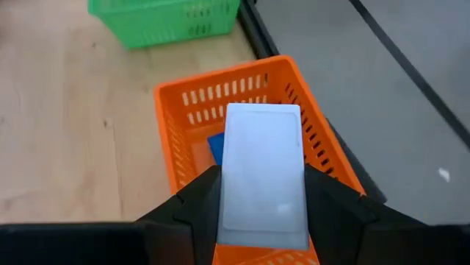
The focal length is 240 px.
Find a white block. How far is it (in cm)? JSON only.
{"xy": [263, 207], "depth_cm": 9.1}
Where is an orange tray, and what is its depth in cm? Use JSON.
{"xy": [263, 81], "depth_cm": 19.7}
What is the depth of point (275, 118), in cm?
10.5
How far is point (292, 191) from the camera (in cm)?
9.3
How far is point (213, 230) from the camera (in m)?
0.09
